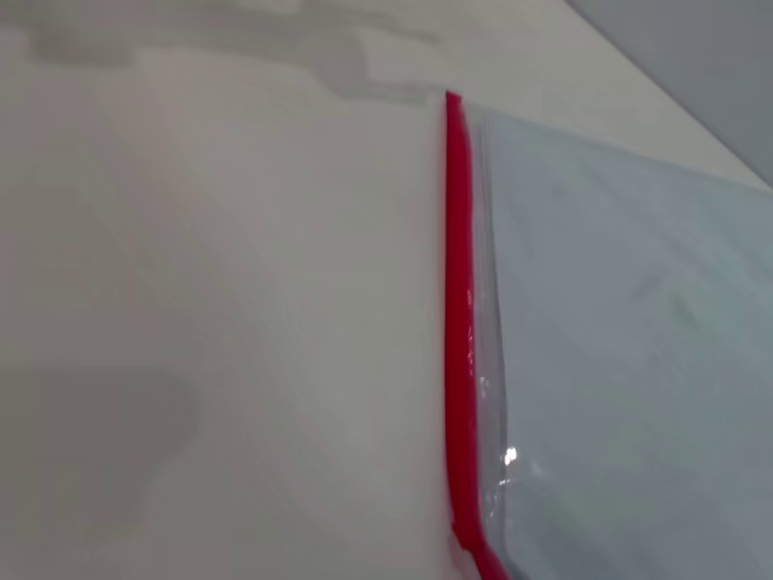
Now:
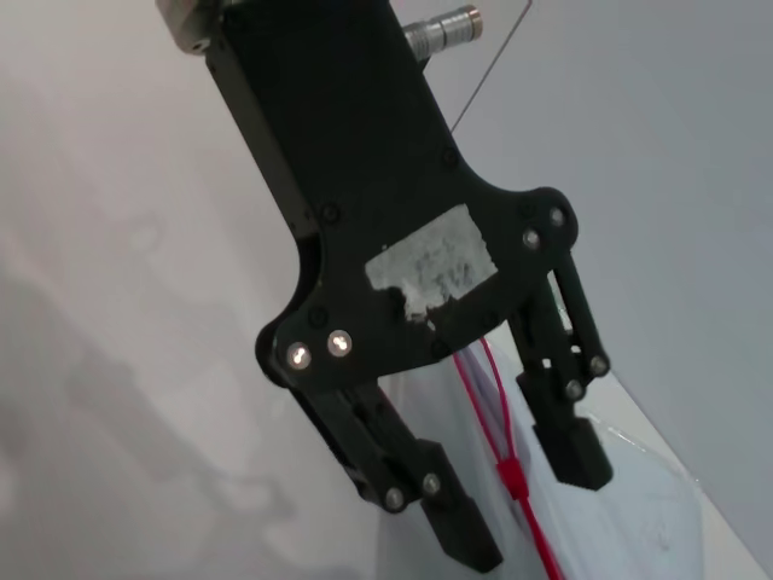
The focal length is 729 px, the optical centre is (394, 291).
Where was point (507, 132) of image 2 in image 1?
out of view
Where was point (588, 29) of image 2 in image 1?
out of view
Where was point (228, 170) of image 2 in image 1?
out of view
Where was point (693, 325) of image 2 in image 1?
out of view
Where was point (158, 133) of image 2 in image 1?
out of view
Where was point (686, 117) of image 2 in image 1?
out of view
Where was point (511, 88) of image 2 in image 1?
out of view
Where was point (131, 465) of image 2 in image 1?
[244, 259]
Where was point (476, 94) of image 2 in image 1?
out of view
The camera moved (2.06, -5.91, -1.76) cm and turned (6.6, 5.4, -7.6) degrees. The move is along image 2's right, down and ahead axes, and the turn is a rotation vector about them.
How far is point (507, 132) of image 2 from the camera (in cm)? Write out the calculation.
Match in image 1: out of view, so can't triangulate
Estimated depth ≈ 54.7 cm
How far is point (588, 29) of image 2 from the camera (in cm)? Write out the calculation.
Match in image 1: out of view, so can't triangulate
Estimated depth ≈ 47.6 cm
